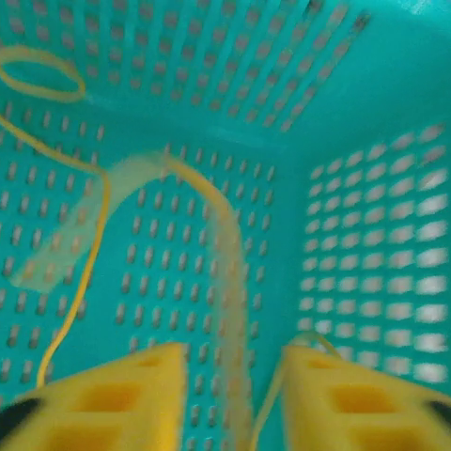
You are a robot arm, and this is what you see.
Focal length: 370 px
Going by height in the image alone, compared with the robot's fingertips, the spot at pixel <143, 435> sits lower.
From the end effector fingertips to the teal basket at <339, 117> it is 142 millimeters.
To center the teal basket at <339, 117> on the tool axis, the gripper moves 54 millimeters to the right and 40 millimeters up.
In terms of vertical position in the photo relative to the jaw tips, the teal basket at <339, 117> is further up.
